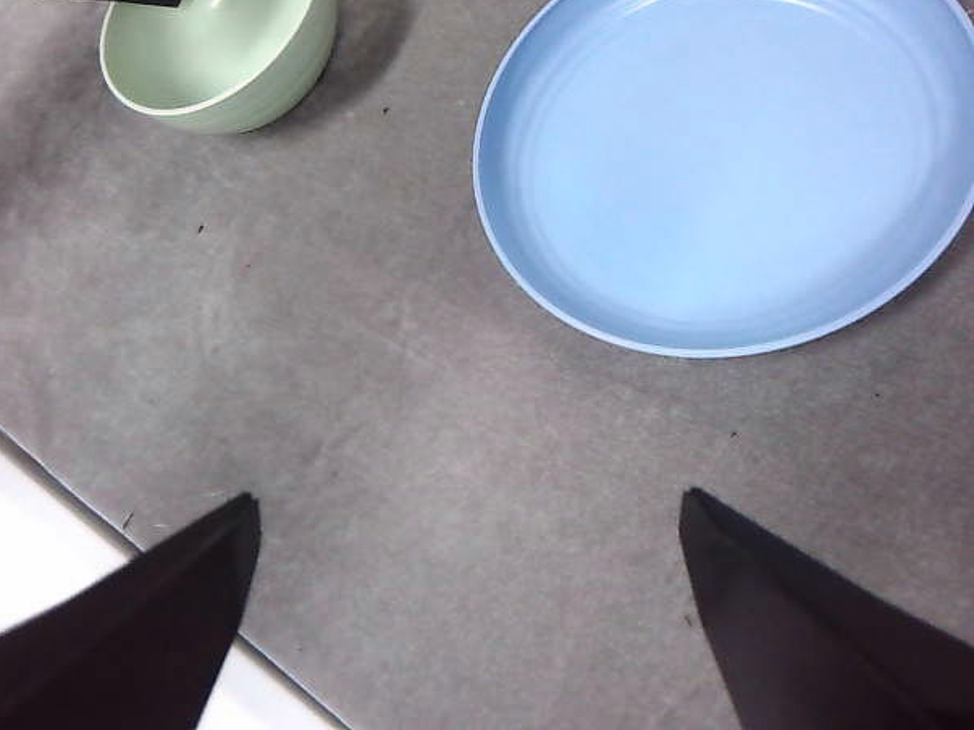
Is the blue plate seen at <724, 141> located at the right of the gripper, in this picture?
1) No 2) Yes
2)

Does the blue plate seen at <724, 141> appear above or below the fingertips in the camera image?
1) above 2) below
1)

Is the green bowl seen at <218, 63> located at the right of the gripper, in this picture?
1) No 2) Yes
1)

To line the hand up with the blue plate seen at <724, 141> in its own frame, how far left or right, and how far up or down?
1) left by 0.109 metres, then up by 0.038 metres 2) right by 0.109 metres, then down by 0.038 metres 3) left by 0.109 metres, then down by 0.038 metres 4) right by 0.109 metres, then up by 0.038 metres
4)

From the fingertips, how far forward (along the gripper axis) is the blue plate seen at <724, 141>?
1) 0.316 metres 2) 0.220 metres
2)

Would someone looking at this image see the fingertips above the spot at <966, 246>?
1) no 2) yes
1)

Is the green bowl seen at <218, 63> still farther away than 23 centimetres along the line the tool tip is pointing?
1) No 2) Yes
2)

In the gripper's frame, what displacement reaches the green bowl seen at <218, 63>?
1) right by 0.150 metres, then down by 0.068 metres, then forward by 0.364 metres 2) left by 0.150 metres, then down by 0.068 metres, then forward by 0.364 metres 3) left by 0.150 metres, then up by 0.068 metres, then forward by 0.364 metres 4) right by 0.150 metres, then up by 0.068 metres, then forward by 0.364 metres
3)

